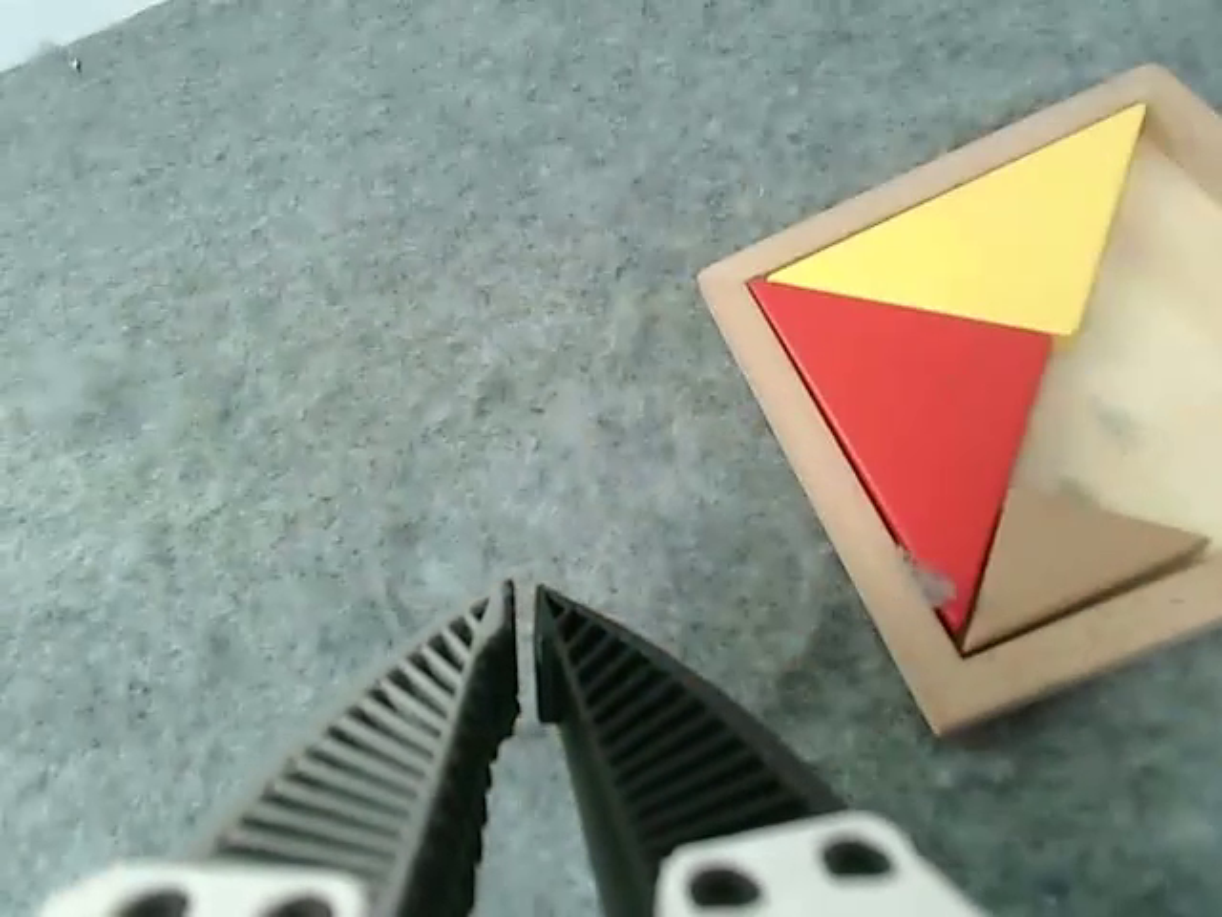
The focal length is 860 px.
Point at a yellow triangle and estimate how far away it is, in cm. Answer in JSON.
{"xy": [1003, 249], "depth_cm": 19.4}
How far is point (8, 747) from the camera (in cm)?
22.1
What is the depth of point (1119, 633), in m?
0.15
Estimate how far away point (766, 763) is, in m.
0.09
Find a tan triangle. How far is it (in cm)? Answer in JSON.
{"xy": [1062, 553], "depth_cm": 16.0}
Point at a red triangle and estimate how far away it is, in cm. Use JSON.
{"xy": [923, 392], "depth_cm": 18.3}
